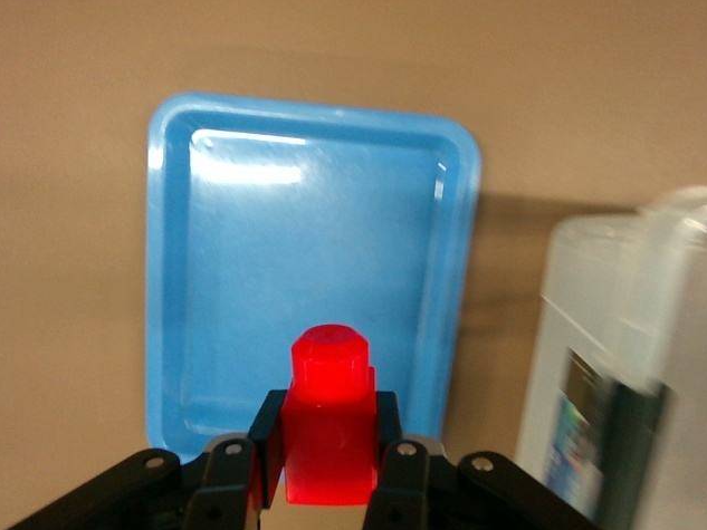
Find the block and give the pixel. Answer None if you can't see it. (328, 404)
Depth to the box located at (656, 365), please. Give it in centimetres. Answer None if you can't see it. 21.9cm.
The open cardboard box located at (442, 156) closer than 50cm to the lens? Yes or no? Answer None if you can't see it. None
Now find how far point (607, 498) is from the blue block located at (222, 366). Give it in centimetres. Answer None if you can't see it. None
I'd like to know the distance between point (555, 301) and point (190, 327). Give it in centimetres. 32.3cm.
Checking: how far is the blue tray located at (309, 220) from my camera right now? Give it in centimetres. Answer None if you can't see it. 38.0cm.
